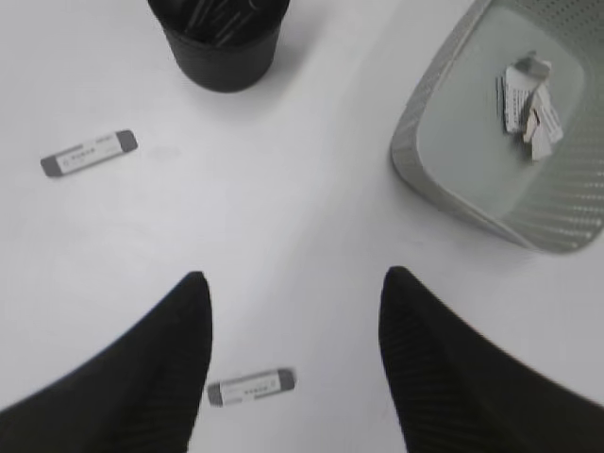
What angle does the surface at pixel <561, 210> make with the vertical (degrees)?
10
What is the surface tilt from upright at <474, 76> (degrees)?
89
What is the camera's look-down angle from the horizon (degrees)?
82
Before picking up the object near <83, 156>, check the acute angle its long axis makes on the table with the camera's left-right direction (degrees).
22
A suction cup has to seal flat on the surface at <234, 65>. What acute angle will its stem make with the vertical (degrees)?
90
